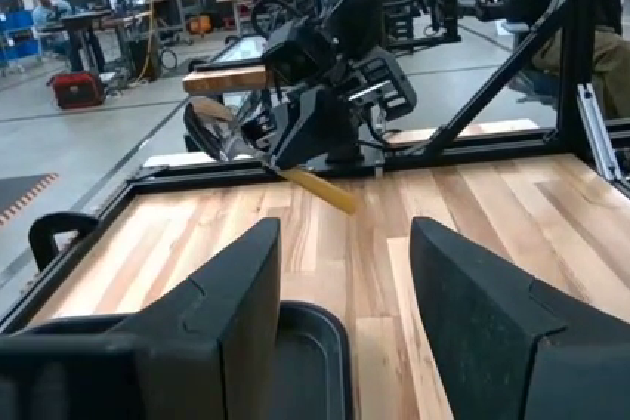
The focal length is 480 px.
(1) My fingers need to get to the tray at x=312, y=397. Left or right, up or down, forward or back, by how much each? I need it in centimeters.
Solution: left: 0.7 / down: 26.5 / forward: 20.6
